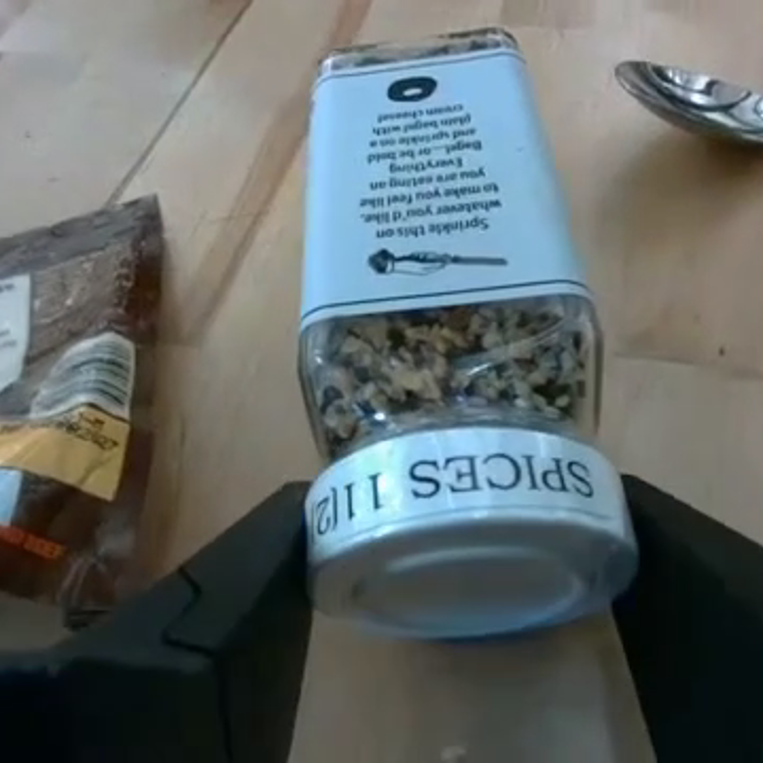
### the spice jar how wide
Probably around 4.1 cm.

